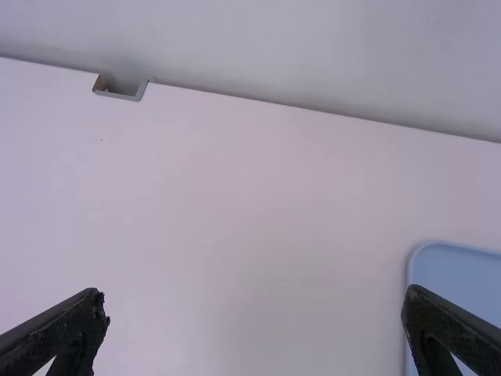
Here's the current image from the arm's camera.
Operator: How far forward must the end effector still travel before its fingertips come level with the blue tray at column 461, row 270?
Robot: 17.0 cm.
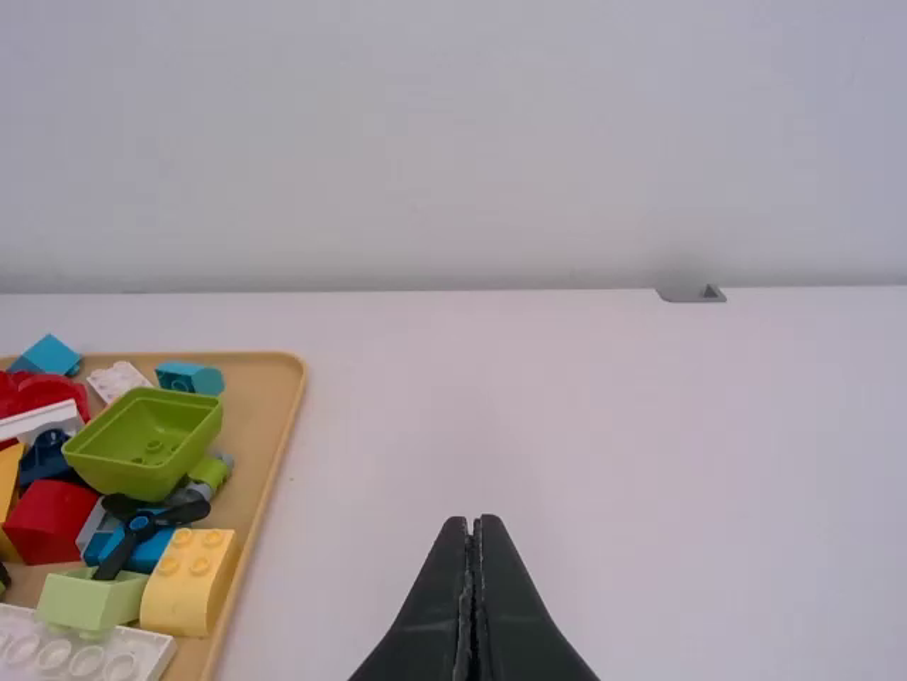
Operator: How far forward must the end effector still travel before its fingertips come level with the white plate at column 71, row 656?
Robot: 8.6 cm.
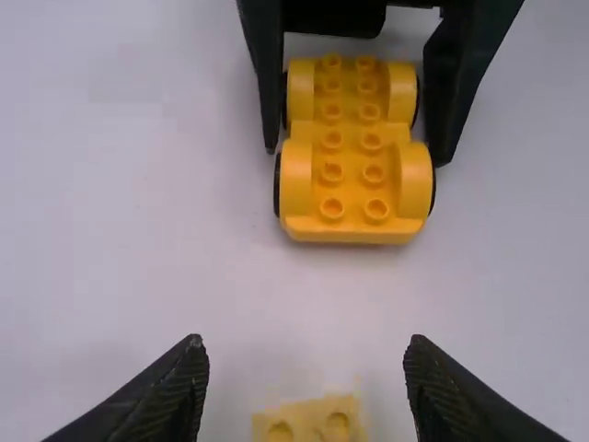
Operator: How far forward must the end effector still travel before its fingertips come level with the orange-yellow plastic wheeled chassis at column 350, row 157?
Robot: 6.8 cm.
